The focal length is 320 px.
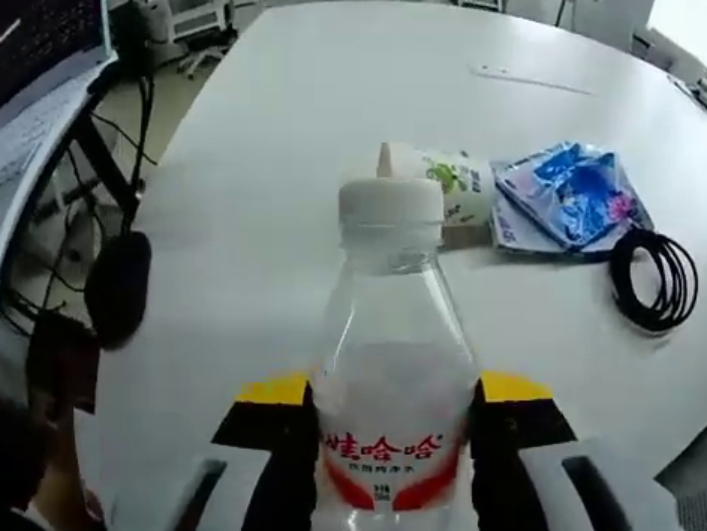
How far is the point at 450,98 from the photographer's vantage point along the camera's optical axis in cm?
36.6

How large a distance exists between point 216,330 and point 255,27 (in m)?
0.73

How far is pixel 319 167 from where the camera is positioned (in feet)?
0.96

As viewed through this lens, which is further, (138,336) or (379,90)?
(379,90)

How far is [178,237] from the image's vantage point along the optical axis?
0.832 ft

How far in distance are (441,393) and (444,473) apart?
35 mm

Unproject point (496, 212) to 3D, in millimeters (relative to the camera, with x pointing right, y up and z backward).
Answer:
(114, 42, -233)

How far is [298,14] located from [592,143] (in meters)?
0.76

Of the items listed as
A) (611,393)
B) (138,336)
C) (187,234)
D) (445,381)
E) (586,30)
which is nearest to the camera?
(445,381)

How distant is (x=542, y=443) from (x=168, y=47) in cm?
332.6

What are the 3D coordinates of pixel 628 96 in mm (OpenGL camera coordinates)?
(630, 383, -444)

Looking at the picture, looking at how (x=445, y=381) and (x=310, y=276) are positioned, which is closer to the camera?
(x=445, y=381)

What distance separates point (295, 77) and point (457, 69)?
0.850 feet

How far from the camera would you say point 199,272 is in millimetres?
235

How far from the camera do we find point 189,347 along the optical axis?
20.3 centimetres

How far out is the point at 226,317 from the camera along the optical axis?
8.48 inches

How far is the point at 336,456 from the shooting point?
0.09 m

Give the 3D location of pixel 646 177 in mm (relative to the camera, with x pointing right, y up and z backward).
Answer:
(414, 116, -292)

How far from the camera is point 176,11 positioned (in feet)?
5.19

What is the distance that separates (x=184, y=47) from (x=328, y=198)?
9.505 ft

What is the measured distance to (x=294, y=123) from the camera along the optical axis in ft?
1.10

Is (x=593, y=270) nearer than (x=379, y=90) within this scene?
Yes

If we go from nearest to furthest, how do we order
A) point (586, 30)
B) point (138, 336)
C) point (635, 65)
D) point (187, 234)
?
point (138, 336)
point (187, 234)
point (635, 65)
point (586, 30)
